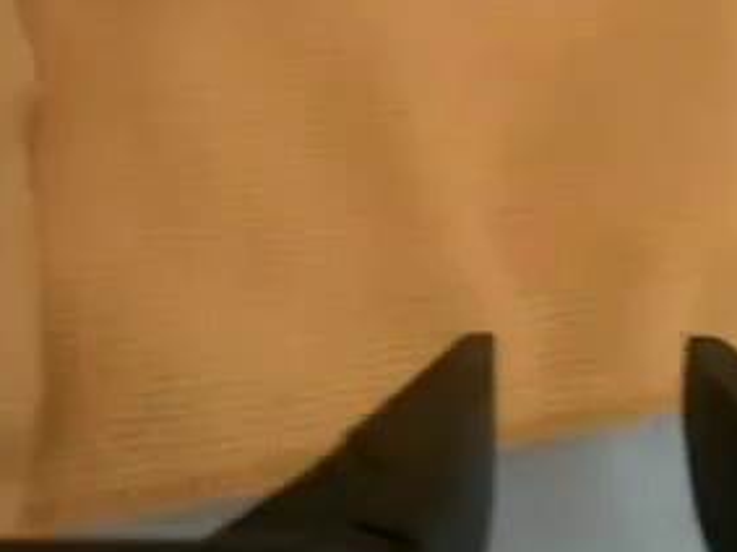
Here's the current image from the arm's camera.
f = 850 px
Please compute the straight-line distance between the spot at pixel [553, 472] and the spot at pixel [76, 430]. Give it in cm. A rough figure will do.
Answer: Roughly 8cm.
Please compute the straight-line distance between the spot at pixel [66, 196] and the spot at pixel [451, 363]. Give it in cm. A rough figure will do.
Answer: Roughly 8cm.
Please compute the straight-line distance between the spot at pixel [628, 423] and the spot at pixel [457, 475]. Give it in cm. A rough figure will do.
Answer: Roughly 9cm.
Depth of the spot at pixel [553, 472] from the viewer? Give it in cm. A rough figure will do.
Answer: Roughly 15cm.
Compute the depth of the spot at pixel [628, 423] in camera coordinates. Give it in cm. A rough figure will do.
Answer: Roughly 15cm.
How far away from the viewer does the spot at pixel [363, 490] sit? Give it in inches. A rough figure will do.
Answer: Roughly 3in.
